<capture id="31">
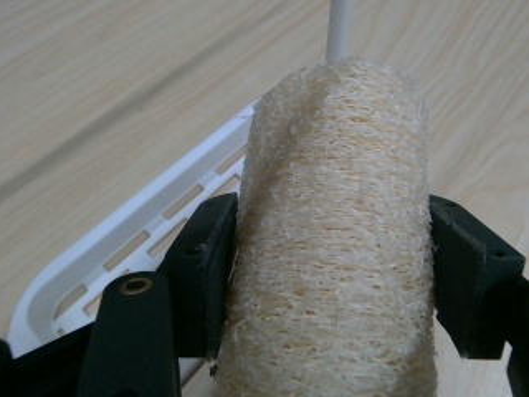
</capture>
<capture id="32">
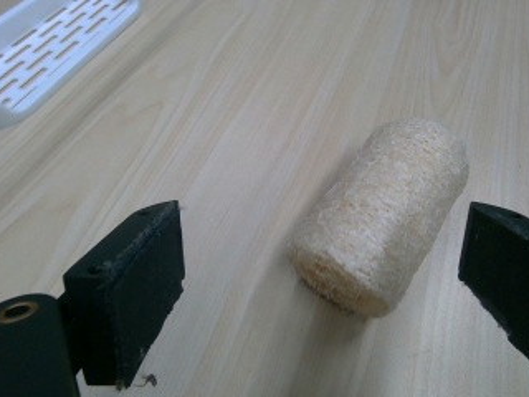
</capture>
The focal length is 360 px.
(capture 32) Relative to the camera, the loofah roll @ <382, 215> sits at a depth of 128 mm.
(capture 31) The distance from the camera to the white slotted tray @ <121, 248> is 159 mm.
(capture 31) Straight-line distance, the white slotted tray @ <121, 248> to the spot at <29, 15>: 192 mm.
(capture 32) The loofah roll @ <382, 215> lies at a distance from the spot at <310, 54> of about 166 mm.
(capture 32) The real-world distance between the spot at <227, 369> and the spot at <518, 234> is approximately 119 mm.
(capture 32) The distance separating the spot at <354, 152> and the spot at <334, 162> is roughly 14 mm.
